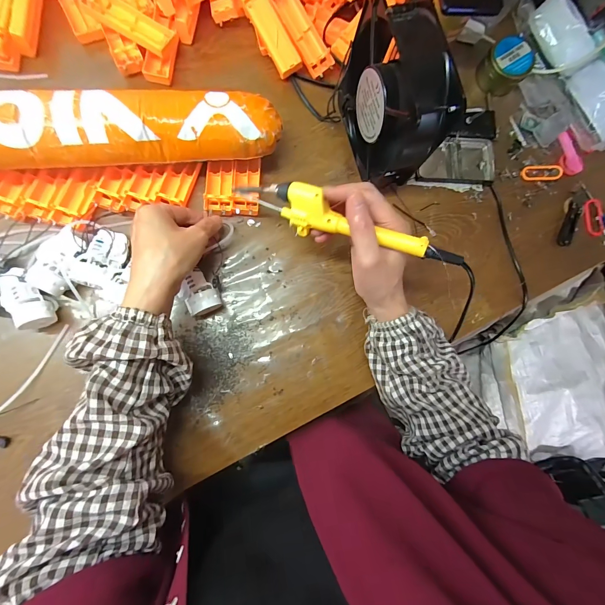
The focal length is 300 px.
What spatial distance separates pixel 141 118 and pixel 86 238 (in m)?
0.146

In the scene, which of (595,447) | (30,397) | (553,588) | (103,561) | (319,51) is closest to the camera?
(553,588)

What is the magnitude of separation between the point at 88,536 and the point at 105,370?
0.391 ft

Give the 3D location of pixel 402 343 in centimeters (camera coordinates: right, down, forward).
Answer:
(10.9, 4.5, 32.4)

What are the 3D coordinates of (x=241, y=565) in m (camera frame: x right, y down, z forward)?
(-0.045, 0.195, 0.223)

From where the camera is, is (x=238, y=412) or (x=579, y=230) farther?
(x=579, y=230)

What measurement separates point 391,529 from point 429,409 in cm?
15.2

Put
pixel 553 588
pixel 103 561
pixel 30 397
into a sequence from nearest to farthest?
pixel 553 588
pixel 103 561
pixel 30 397

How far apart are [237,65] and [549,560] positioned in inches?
23.24

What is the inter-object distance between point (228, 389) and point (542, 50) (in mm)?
648

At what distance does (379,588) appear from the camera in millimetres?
175

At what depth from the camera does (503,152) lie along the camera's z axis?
0.441m

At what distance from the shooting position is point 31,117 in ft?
0.966

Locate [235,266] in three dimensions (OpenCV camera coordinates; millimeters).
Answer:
(-86, -46, 382)

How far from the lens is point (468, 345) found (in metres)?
0.580

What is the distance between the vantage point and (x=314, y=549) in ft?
0.732

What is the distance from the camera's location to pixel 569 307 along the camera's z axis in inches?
21.19

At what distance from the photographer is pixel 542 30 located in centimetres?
42.5

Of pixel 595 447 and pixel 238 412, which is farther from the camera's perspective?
pixel 595 447

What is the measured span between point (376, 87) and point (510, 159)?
25.6 cm

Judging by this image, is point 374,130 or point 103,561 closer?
point 103,561

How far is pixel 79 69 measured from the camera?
1.297 feet

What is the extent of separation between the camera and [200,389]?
362 millimetres
